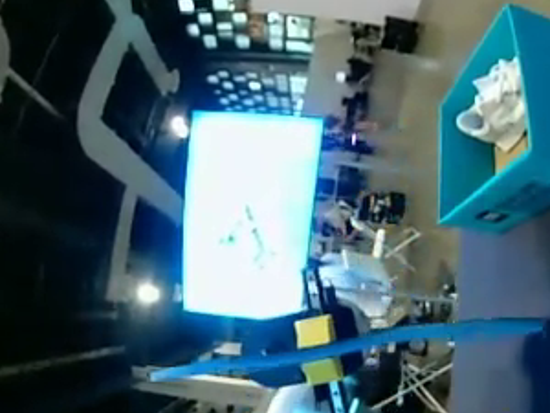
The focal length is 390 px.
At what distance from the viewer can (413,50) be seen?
5.402 meters

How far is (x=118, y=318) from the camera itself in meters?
5.746

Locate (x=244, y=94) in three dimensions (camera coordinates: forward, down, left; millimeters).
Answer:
(7052, -2098, 627)

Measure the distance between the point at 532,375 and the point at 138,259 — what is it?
251.12 inches

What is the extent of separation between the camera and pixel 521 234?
626 mm

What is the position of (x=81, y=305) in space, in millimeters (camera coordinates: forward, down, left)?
(5131, 1271, 2948)

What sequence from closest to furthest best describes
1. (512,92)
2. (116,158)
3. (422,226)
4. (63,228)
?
(512,92) → (422,226) → (63,228) → (116,158)

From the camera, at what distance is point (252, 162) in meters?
1.860

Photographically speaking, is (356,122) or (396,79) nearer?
(396,79)

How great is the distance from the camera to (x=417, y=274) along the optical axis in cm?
388.3

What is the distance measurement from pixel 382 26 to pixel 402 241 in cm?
378.5

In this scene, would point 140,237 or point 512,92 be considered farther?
point 140,237

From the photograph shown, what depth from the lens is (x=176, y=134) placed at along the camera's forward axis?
22.875 ft

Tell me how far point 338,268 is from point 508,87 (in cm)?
232.1

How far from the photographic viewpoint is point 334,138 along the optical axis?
640.1 cm

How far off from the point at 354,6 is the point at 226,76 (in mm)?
2648

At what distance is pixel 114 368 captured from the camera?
18.199 feet

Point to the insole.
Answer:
[356,349]
